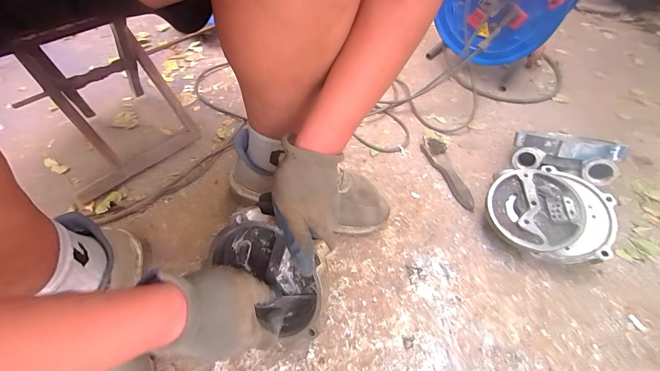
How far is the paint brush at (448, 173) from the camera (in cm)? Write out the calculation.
Edges: (423, 136), (474, 209)
True size across the view: about 18.7 cm
Size in pixels = sqrt((474 - 423)^2 + (209 - 136)^2) = 89 px
Focal length: about 300 px
Distance from the camera = focal length * true size / size in pixels = 300 * 18.7 / 89 = 63.0 cm
